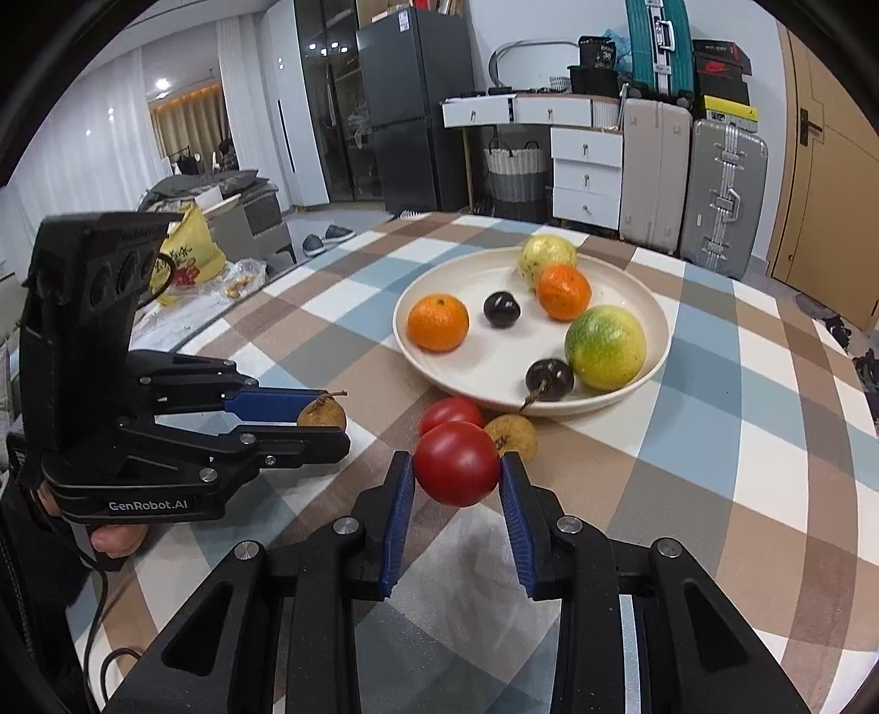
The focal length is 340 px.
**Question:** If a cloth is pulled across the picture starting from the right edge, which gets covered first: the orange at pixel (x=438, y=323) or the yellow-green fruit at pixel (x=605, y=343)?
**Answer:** the yellow-green fruit

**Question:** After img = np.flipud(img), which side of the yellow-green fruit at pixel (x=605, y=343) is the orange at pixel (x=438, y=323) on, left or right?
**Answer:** left

